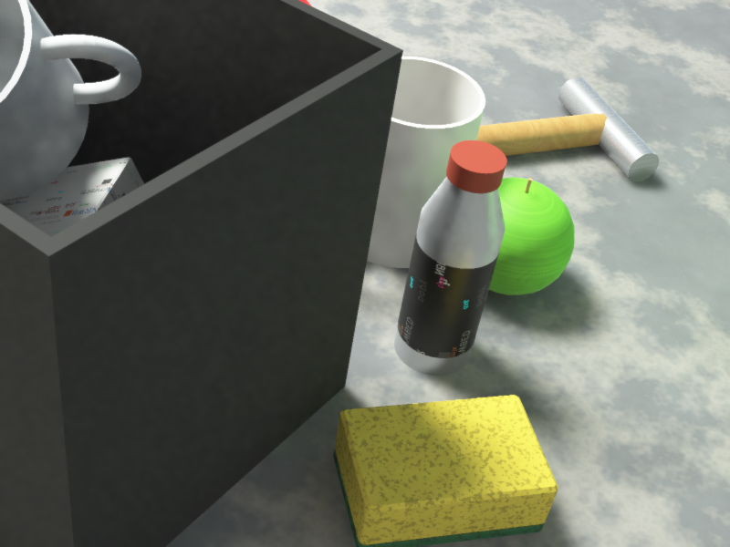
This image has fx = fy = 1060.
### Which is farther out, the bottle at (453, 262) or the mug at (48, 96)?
the bottle

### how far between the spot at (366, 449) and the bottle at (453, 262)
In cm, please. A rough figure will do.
11 centimeters

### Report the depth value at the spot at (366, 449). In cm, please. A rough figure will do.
53 centimeters

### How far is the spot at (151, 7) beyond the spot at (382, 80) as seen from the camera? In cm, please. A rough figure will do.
8 centimeters

